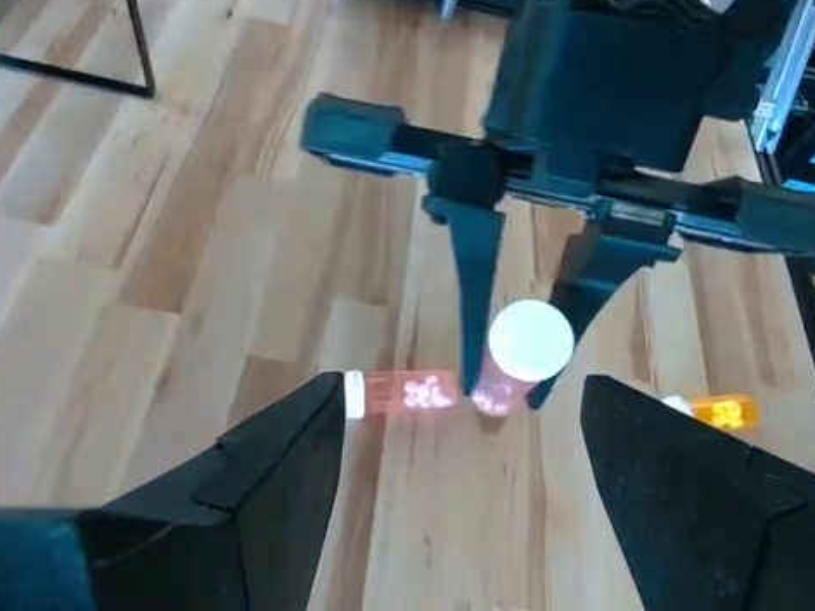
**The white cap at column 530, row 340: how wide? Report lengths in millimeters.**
27 mm.

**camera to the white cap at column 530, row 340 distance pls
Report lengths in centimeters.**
18.3 cm.

